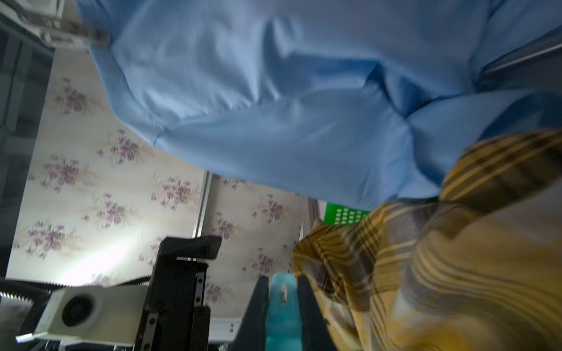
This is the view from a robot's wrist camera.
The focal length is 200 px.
### What is the distance between the camera and pixel column 257, row 152?
21.6 cm.

### Order pixel column 200, row 204 and pixel column 507, row 44 by distance to the camera: which is closest?
Pixel column 507, row 44.

### If I'm looking through this camera, how far away is pixel column 362, row 87?
19.1 cm.

### pixel column 425, row 182 vs pixel column 158, row 314, which is further away
Pixel column 158, row 314.

### From the camera, how far is pixel column 215, row 216?
77.5 cm.

### Work out how far pixel column 257, row 152 is from pixel column 200, row 204.
59.5 cm.

